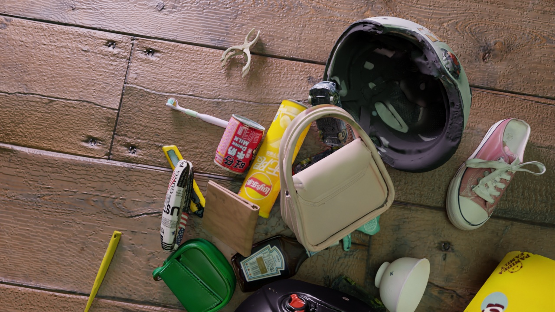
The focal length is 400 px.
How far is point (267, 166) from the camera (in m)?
0.692
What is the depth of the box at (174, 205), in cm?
70.1
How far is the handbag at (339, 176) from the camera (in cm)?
65.3
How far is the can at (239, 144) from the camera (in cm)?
72.3
